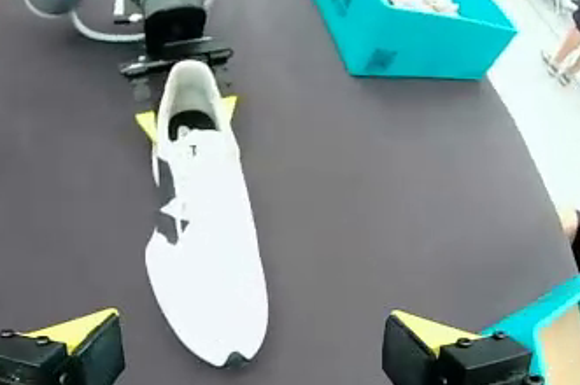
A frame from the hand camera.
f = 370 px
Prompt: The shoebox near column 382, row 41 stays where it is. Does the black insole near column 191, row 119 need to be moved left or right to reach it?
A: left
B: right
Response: B

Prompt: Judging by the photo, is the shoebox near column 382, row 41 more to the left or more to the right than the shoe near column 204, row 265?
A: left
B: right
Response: B

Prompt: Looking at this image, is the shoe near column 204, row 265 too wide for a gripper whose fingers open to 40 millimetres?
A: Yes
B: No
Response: A

